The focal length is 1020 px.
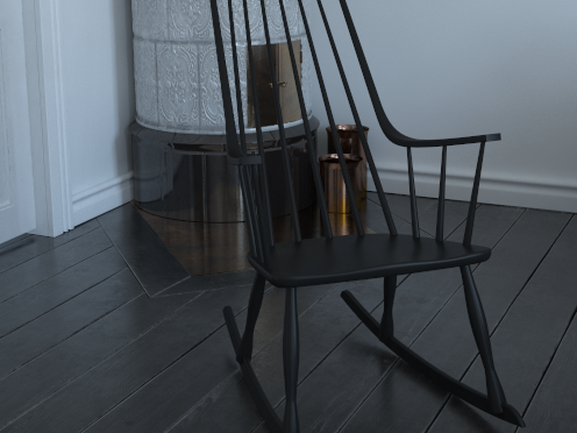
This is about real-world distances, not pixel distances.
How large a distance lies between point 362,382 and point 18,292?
1.19m

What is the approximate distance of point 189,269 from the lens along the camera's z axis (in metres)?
3.36

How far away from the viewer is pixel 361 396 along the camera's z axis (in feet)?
8.22

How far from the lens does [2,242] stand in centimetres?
356

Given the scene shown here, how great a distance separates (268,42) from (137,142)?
1.41 m

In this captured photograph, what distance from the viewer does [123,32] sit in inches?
158

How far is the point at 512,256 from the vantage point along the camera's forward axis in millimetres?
3495

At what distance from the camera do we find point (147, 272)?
3336 mm

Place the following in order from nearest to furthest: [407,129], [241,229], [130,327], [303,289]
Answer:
[130,327] → [303,289] → [241,229] → [407,129]

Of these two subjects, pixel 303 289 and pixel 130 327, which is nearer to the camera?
pixel 130 327

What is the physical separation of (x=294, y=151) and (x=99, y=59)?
833 millimetres

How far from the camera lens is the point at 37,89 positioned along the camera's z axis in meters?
3.56

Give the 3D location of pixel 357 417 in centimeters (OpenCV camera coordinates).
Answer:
(15, 46, 241)

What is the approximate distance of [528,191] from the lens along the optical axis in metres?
4.03

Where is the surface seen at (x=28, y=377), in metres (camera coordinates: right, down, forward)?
(-0.66, 0.41, 2.59)

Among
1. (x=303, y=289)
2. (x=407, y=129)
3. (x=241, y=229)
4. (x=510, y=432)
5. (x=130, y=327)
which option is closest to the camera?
(x=510, y=432)

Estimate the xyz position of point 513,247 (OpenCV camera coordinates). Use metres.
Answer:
(0.76, 0.10, 3.59)

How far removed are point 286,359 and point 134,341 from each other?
75cm

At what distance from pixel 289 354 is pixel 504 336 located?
2.92 ft

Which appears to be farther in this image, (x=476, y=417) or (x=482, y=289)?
(x=482, y=289)

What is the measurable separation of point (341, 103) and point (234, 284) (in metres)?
1.30

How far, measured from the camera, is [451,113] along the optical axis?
409cm

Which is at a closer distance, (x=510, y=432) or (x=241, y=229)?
(x=510, y=432)
